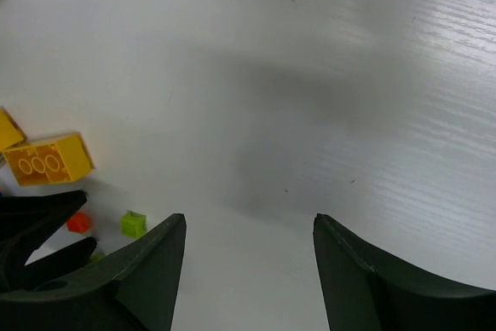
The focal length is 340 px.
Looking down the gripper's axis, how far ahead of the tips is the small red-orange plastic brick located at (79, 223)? roughly 77mm
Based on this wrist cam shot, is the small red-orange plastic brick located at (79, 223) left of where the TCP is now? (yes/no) yes
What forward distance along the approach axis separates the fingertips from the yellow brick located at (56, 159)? roughly 86mm
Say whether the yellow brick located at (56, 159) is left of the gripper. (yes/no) yes
